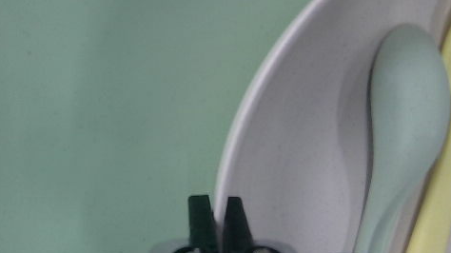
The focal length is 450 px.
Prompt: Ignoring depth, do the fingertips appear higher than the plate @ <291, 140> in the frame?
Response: No.

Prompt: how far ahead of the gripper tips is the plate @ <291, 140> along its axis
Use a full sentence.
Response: Ignoring sideways offset, the plate @ <291, 140> is ahead of the fingertips along the approach axis by 0.8 cm.

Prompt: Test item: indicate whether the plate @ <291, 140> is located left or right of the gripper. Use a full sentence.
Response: From the hand's current position, the plate @ <291, 140> is to the right.

